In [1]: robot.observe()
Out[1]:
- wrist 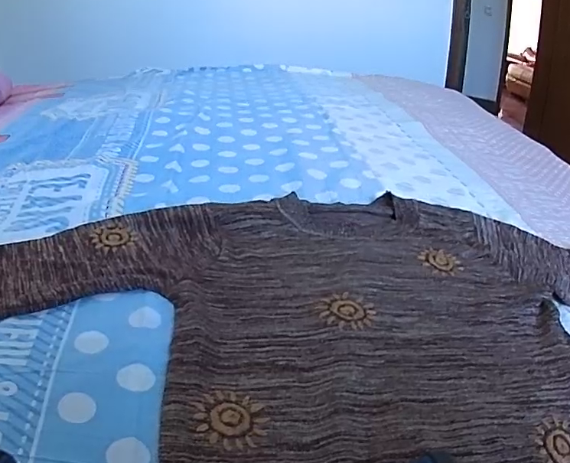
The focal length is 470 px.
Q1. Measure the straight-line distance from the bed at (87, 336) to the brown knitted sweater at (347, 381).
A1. 20.2 cm

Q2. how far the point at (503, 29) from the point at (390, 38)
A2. 195.8 cm

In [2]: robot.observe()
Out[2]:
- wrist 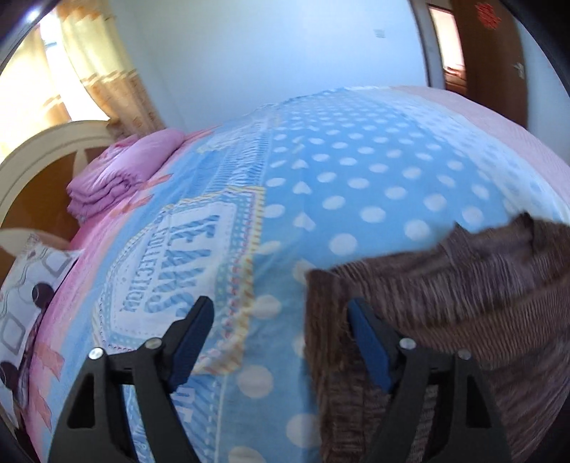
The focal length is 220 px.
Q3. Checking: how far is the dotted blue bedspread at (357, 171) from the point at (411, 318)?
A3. 22.3 cm

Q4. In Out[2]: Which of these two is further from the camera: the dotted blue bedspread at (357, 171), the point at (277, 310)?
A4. The dotted blue bedspread at (357, 171)

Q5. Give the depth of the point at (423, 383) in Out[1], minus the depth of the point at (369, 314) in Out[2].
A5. 22.7 cm

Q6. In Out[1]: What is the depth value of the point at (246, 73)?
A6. 129.8 cm

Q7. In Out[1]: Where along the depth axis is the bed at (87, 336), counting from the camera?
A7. 33.8 cm

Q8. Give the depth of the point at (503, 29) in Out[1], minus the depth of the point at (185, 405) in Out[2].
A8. 341.8 cm

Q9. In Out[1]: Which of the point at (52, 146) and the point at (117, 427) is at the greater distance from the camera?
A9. The point at (52, 146)

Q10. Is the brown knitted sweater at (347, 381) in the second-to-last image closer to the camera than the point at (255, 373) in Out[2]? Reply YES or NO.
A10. NO

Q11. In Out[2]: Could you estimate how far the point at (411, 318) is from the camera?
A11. 12.6 cm

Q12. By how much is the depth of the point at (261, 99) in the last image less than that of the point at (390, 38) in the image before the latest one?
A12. 75.5 cm

